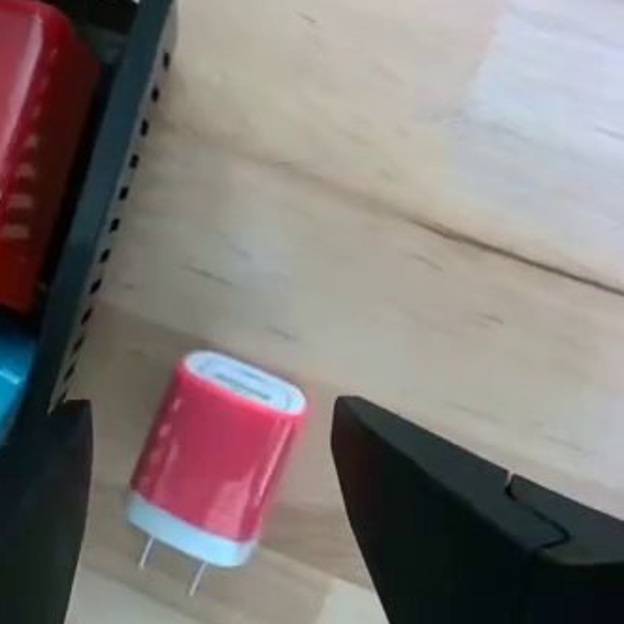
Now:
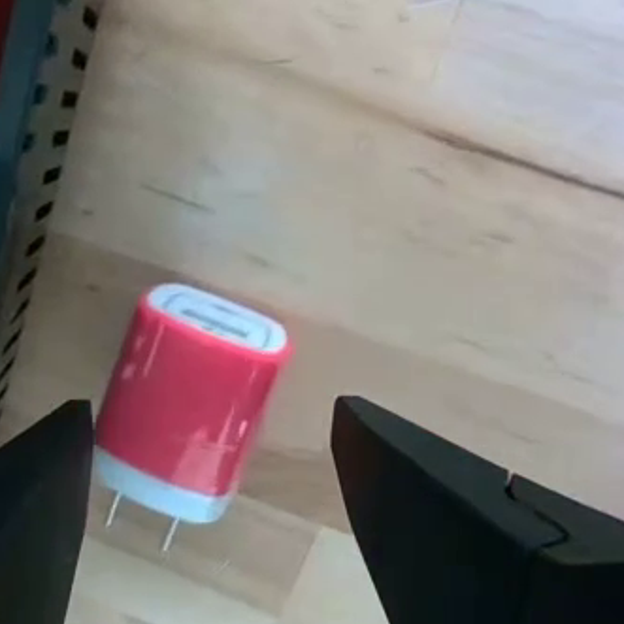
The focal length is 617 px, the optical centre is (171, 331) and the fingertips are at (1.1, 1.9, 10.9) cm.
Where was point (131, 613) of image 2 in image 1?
out of view
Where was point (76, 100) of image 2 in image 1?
[127, 192]
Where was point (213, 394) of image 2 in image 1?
[240, 449]
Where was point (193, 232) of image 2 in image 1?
[225, 307]
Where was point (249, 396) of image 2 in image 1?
[271, 451]
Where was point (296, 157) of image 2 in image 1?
[315, 244]
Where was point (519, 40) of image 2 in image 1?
[502, 153]
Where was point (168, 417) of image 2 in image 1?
[199, 469]
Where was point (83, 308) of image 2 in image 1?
[125, 370]
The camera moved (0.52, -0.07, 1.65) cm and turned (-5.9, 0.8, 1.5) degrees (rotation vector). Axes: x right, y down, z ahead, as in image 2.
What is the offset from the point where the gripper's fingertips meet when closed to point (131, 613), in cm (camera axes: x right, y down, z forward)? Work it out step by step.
In image 1: out of view, so can't triangulate
Depth by eye ≈ 15.5 cm
Right of the camera = (x − centre x) × depth ÷ focal length = (131 − 171) × 15.5 ÷ 617 = -1.0 cm
Down from the camera = (y − centre y) × depth ÷ focal length = (613 − 331) × 15.5 ÷ 617 = 7.1 cm
From the fingertips = (right, down, depth) − fingertips = (-1.0, 7.1, 15.5) − (1.1, 1.9, 10.9) = (-2.1, 5.2, 4.6) cm
Is that point where the fingertips would close? no
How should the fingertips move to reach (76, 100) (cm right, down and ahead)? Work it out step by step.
In image 1: (127, 192)
Lens distortion: small
With the camera's turn undone = (127, 192) rotated by (5.9, -0.8, -1.5) degrees = (112, 125)
Parallax in x = 112 − 76 = 36 px
Pixels from centre = 112 − 171 = -59 px
Depth = (focal length × move right − pixels from centre × move ahead) ÷ parallax = (617 × 0.52 − (-59) × 1.65) ÷ 36 = (320.84 − (-97.35)) ÷ 36 = 418.19 ÷ 36 = 11.6 cm
Right of the camera = (x − centre x) × depth ÷ focal length = (76 − 171) × 11.6 ÷ 617 = -1.8 cm
Down from the camera = (y − centre y) × depth ÷ focal length = (100 − 331) × 11.6 ÷ 617 = -4.3 cm
From the fingertips = (right, down, depth) − fingertips = (-1.8, -4.3, 11.6) − (1.1, 1.9, 10.9) = (-2.9, -6.2, 0.7) cm
Is that point where the fingertips would close? no
